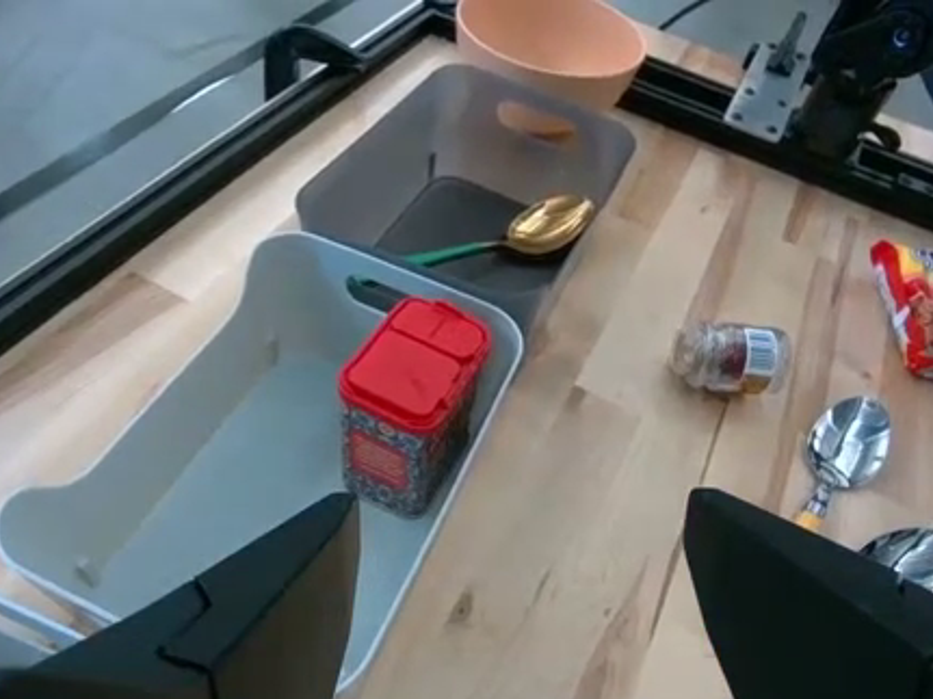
**Question:** Please check if the fingers are aligned to the small spice jar @ x=410, y=375 within 0.02 meters.
a) No
b) Yes
**Answer:** a

**Question:** How far laterally do the gripper fingers have to travel to be aligned with the white bin @ x=224, y=462?
a) 0.130 meters to the left
b) 0.130 meters to the right
**Answer:** a

**Question:** Q: lateral offset of the green-handled gold spoon @ x=550, y=223 from the end effector's fingertips.
a) 0.047 meters to the left
b) 0.047 meters to the right
**Answer:** b

**Question:** Would the white bin @ x=224, y=462 remain out ahead of the end effector after it moves 0.4 meters forward?
a) Yes
b) No
**Answer:** b

**Question:** What distance along the pointing axis separates the jaws from the green-handled gold spoon @ x=550, y=223?
a) 0.381 meters
b) 0.054 meters
c) 0.104 meters
d) 0.199 meters
**Answer:** a

**Question:** Distance from the jaw tips to the small spice jar @ x=410, y=375 along the approach axis?
a) 0.400 meters
b) 0.181 meters
c) 0.269 meters
d) 0.595 meters
**Answer:** b

